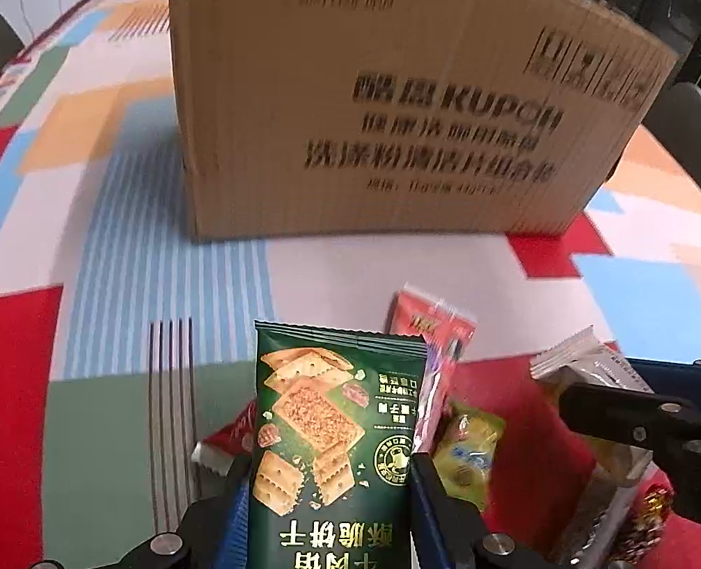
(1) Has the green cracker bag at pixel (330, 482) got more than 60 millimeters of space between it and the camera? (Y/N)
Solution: Y
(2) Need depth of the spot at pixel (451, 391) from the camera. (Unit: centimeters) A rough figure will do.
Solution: 18
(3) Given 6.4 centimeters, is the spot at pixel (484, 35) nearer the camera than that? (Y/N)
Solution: N
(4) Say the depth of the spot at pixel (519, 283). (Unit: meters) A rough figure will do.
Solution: 0.23
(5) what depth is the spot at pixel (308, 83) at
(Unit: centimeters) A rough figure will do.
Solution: 15
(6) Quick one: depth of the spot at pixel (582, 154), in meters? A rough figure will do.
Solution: 0.20
